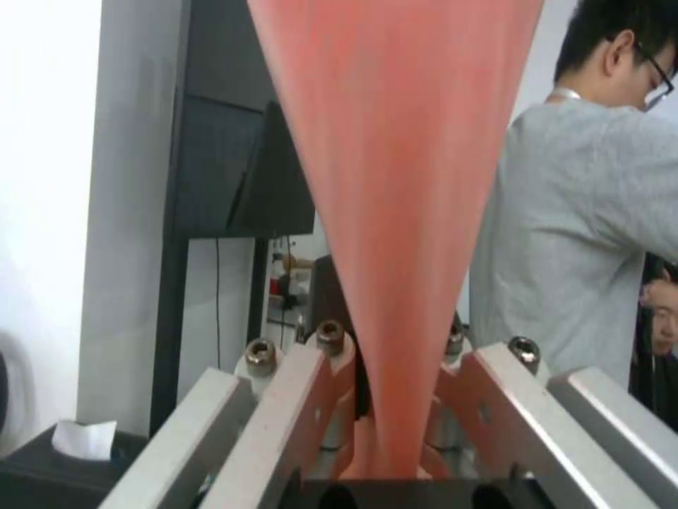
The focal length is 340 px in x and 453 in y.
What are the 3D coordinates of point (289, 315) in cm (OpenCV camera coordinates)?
(-26.7, 24.2, 180.5)

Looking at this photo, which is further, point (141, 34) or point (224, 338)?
point (224, 338)

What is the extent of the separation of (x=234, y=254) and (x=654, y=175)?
3.455ft

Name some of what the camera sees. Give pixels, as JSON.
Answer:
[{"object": "cup", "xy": [395, 177]}]

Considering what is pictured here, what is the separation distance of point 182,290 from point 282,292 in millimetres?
1133

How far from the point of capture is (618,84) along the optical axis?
0.724m

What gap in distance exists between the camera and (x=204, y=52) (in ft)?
1.850

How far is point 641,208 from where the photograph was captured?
0.561 metres

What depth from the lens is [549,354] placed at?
2.230ft

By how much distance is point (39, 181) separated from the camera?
657 mm

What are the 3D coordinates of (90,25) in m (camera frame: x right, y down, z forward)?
(-0.461, -0.317, 0.624)

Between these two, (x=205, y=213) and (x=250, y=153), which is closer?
(x=205, y=213)

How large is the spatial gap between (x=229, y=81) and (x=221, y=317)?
0.642 m

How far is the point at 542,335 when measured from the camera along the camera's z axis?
2.249ft

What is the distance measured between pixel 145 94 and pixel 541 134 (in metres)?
0.836

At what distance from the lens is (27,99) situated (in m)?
0.654

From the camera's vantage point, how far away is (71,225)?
0.647 meters

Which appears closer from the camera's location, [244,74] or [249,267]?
[244,74]
